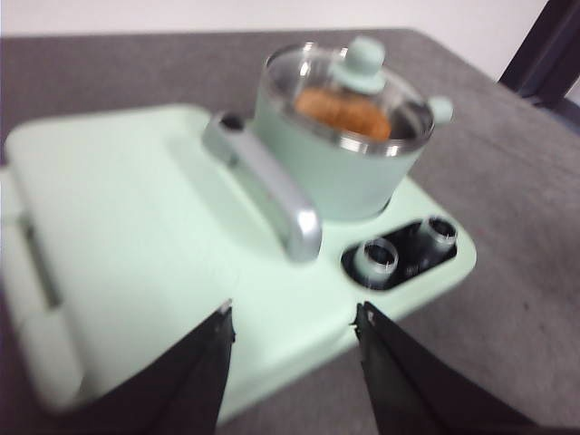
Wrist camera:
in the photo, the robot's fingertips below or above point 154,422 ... Above.
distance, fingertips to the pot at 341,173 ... 22 cm.
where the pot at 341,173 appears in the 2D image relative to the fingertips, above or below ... Above.
